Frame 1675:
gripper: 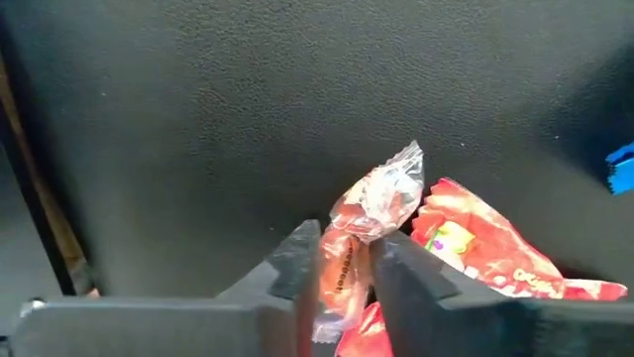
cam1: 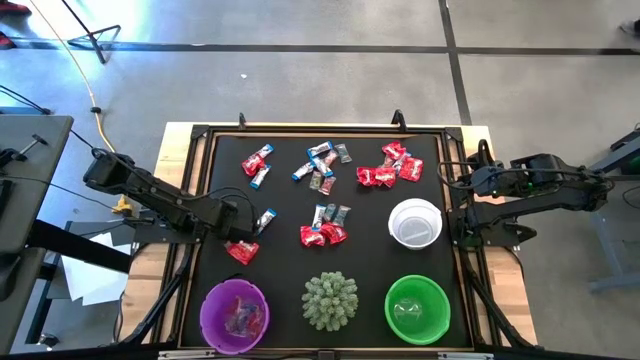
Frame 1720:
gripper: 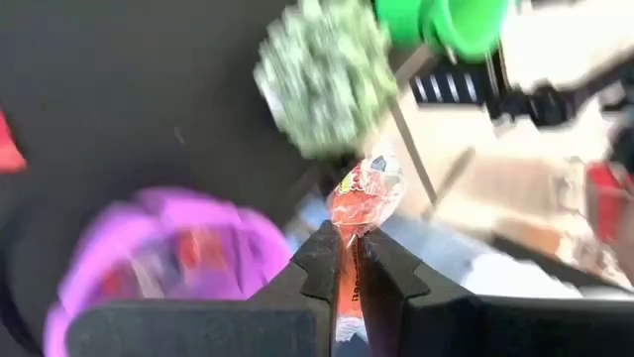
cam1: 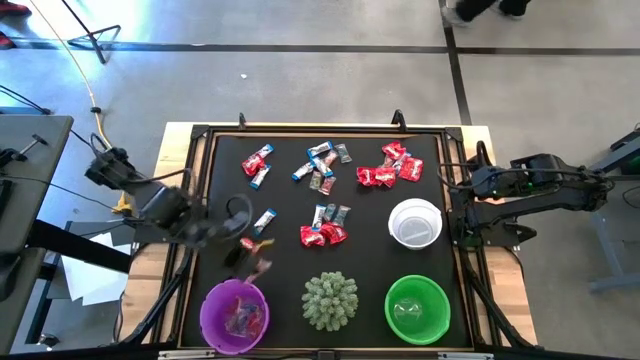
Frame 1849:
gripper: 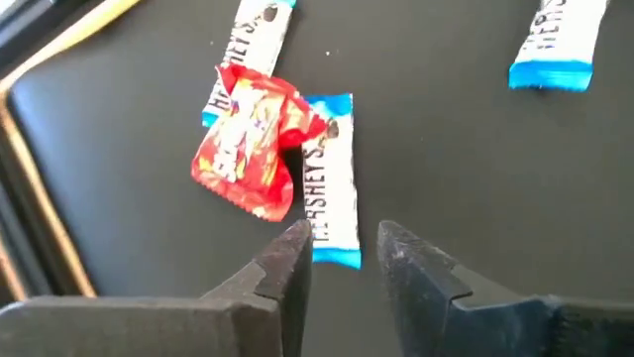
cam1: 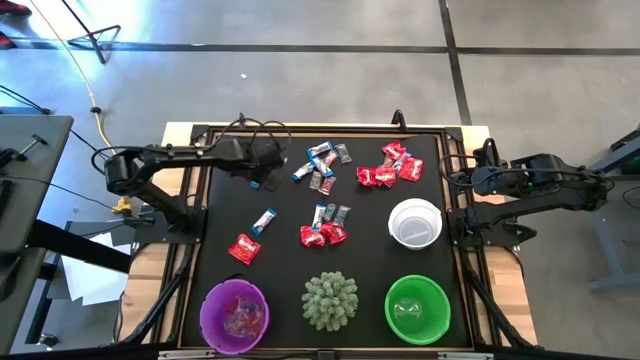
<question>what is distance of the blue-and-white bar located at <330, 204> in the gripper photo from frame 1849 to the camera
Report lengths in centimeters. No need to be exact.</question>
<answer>From the lens, the blue-and-white bar located at <330, 204> in the gripper photo from frame 1849 is about 18cm away.</answer>
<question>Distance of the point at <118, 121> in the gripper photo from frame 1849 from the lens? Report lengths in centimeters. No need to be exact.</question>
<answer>The z-distance from the camera to the point at <118, 121> in the gripper photo from frame 1849 is 21cm.</answer>
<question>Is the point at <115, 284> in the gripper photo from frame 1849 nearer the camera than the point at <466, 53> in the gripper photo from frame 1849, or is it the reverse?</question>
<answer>Of the point at <115, 284> in the gripper photo from frame 1849 and the point at <466, 53> in the gripper photo from frame 1849, the shallower in depth is the point at <466, 53> in the gripper photo from frame 1849.</answer>
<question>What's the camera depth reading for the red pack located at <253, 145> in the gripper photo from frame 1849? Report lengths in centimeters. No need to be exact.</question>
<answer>The photo places the red pack located at <253, 145> in the gripper photo from frame 1849 at a depth of 17cm.</answer>
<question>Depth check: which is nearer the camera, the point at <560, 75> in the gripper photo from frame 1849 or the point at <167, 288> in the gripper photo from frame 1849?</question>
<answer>Between the point at <560, 75> in the gripper photo from frame 1849 and the point at <167, 288> in the gripper photo from frame 1849, the lens is nearest to the point at <560, 75> in the gripper photo from frame 1849.</answer>
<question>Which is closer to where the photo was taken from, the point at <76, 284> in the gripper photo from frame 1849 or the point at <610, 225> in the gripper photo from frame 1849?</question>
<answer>Between the point at <76, 284> in the gripper photo from frame 1849 and the point at <610, 225> in the gripper photo from frame 1849, the lens is nearest to the point at <610, 225> in the gripper photo from frame 1849.</answer>
